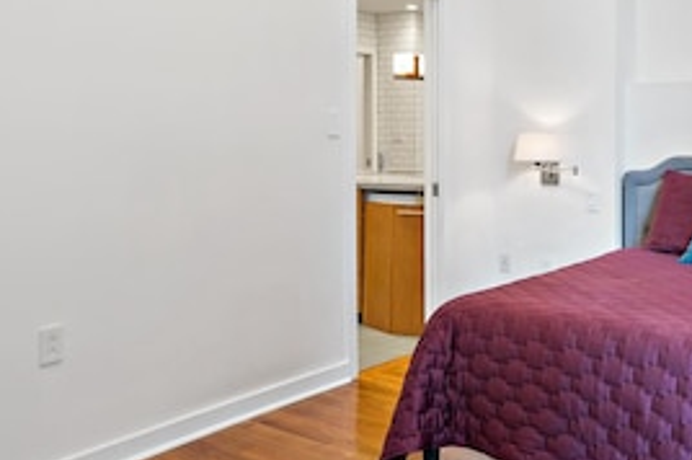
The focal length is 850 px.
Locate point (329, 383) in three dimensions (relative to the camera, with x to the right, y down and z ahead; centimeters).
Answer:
(-6, 70, 408)

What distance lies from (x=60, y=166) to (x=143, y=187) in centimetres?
33

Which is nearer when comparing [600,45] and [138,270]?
[138,270]

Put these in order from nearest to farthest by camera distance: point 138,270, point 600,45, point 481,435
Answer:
point 481,435 < point 138,270 < point 600,45

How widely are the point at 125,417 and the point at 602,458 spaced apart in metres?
1.74

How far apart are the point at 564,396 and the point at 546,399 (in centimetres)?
6

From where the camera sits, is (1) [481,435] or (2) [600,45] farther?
(2) [600,45]

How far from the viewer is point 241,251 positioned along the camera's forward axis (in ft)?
12.0

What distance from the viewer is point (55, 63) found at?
2979 millimetres

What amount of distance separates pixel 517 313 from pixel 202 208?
140cm

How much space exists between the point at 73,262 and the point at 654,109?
3029 mm

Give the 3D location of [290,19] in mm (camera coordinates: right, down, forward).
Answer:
(-235, -936, 3744)

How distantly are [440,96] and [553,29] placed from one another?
2.52 ft

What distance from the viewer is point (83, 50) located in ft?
10.0

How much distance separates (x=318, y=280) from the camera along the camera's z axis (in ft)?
13.2

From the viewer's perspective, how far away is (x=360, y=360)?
453 centimetres

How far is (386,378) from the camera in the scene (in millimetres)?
4188

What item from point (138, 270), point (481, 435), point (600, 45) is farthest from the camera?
point (600, 45)

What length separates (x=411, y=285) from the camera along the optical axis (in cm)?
496

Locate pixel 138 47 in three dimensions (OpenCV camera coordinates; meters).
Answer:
(-0.75, -0.68, 3.20)

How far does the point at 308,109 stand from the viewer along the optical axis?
3872 mm

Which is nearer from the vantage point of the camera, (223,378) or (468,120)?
(223,378)

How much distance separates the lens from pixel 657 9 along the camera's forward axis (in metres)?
4.49
